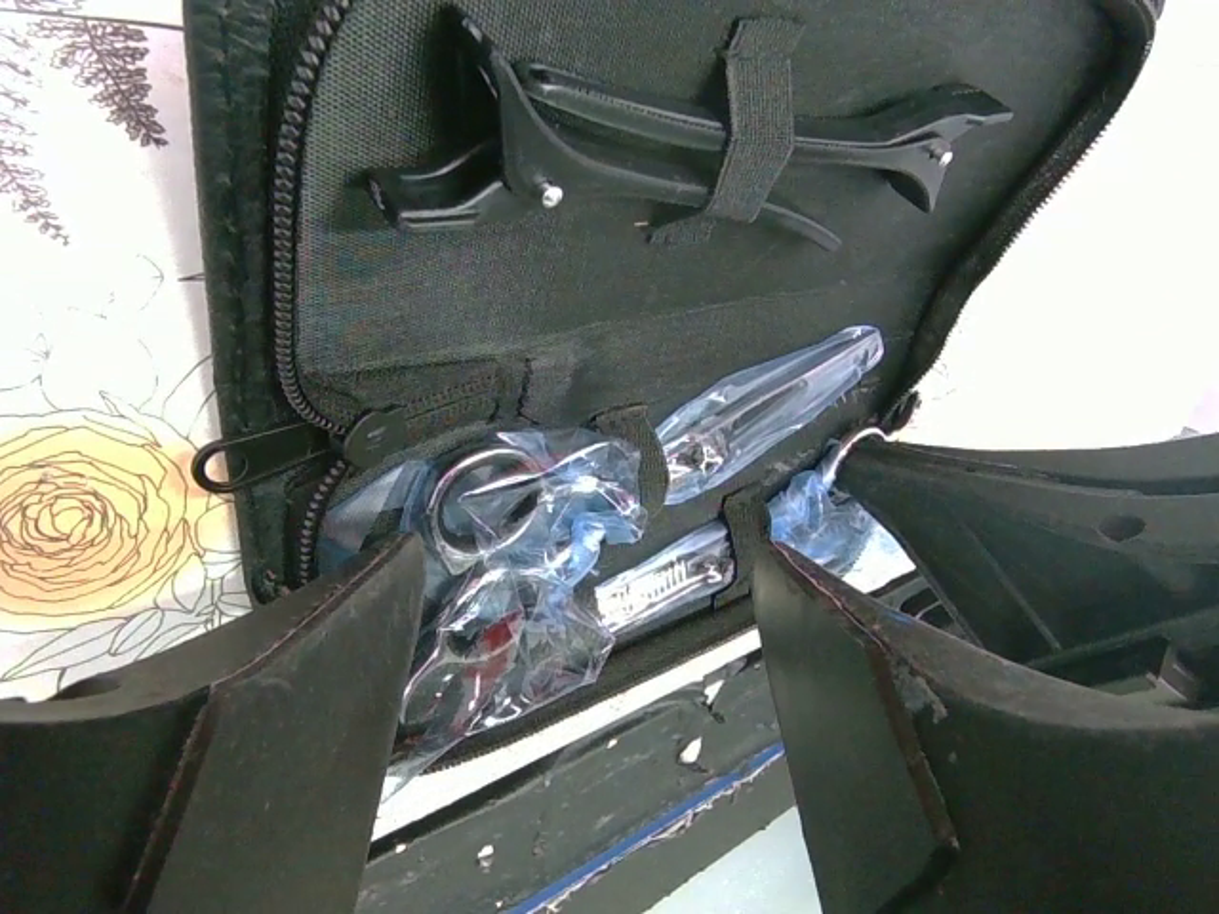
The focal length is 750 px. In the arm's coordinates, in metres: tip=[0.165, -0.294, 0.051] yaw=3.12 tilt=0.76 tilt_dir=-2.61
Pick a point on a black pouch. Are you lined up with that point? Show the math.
Black pouch: at (526, 294)
Going straight down, the gripper lands at: (530, 511)
Error right in the picture ≈ 0.000 m
Error up in the picture ≈ 0.048 m
Picture right, in the arm's axes = (cos(yaw), sin(yaw)) = (cos(3.12), sin(3.12)) = (-1.000, 0.022)
Picture up, in the arm's axes = (-sin(yaw), cos(yaw)) = (-0.022, -1.000)
Move = error right × picture right + error up × picture up = 0.000 × (-1.000, 0.022) + 0.048 × (-0.022, -1.000) = (-0.001, -0.048) m
Target = tip + move = (0.165, -0.294) + (-0.001, -0.048) = (0.164, -0.342) m
Length of the move = √((-0.001)² + (-0.048)²) = 0.048 m
Lined up (within 0.02 m)? 0.048 ≥ 0.02, so no
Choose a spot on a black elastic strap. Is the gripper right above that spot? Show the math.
Black elastic strap: at (747, 518)
Going straight down, the gripper lands at: (530, 511)
Error right in the picture ≈ 0.075 m
Error up in the picture ≈ -0.032 m
Picture right, in the arm's axes = (cos(yaw), sin(yaw)) = (cos(3.12), sin(3.12)) = (-1.000, 0.022)
Picture up, in the arm's axes = (-sin(yaw), cos(yaw)) = (-0.022, -1.000)
Move = error right × picture right + error up × picture up = 0.075 × (-1.000, 0.022) + (-0.032) × (-0.022, -1.000) = (-0.074, 0.034) m
Target = tip + move = (0.165, -0.294) + (-0.074, 0.034) = (0.091, -0.260) m
Length of the move = √((-0.074)² + 0.034²) = 0.081 m
Lined up (within 0.02 m)? 0.081 ≥ 0.02, so no
